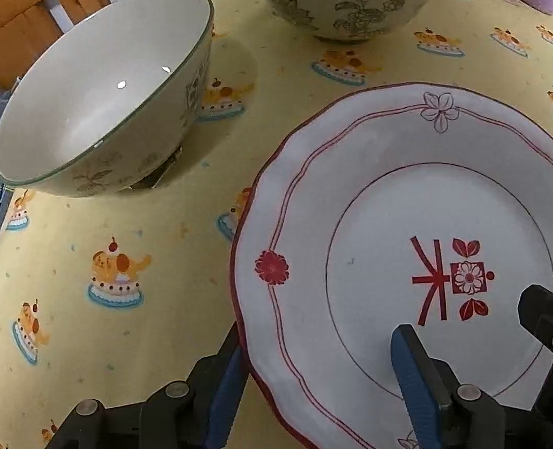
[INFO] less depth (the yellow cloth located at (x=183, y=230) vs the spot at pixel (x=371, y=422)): the spot at pixel (x=371, y=422)
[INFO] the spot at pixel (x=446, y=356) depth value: 4 inches
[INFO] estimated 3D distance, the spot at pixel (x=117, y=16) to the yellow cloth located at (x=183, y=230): 5 inches
